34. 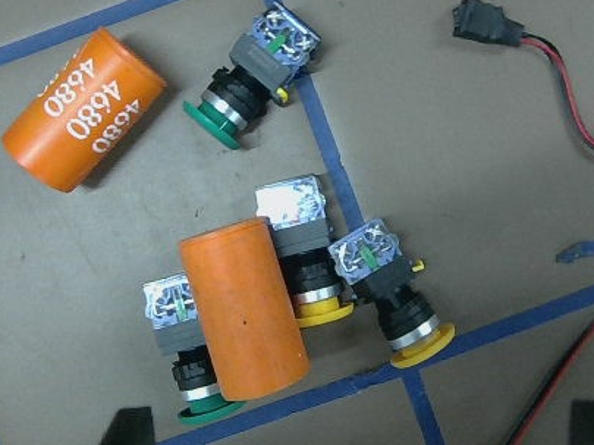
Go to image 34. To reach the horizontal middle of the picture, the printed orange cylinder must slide right.
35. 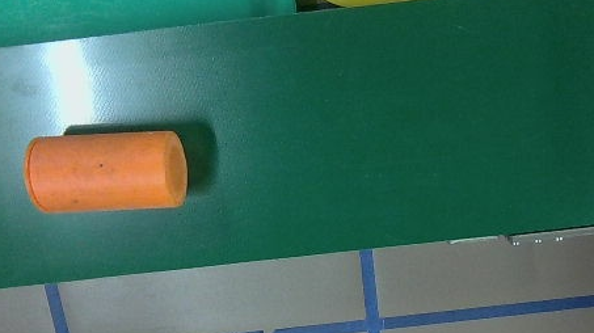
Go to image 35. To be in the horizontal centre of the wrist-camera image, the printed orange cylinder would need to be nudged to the right.
